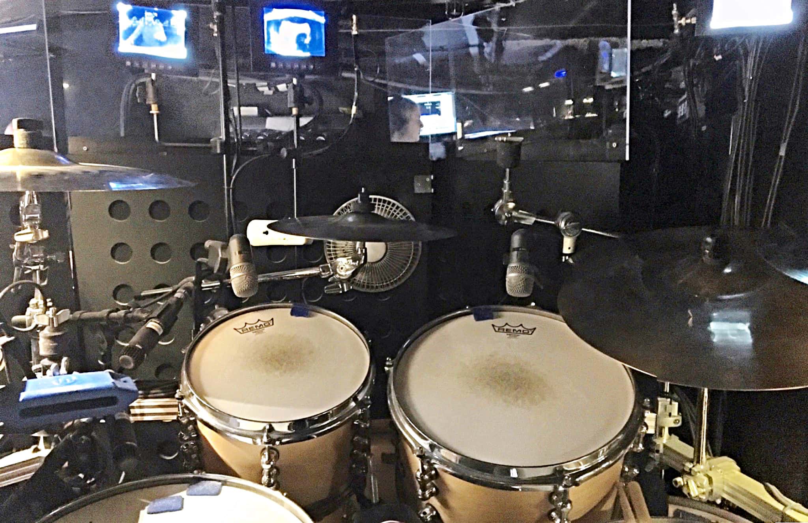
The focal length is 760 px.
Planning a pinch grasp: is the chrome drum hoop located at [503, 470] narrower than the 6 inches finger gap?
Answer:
nope
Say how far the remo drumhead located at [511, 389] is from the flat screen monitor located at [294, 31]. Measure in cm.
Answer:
Close to 79.3 centimetres.
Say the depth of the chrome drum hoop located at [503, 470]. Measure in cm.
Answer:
92.1 centimetres from the camera.
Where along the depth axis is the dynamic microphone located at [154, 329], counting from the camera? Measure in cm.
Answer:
The camera is 101.8 centimetres from the dynamic microphone located at [154, 329].
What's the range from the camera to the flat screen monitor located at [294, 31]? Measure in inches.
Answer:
Maybe 55.4 inches.
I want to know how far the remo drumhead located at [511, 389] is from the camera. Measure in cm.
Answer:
Close to 102.6 centimetres.
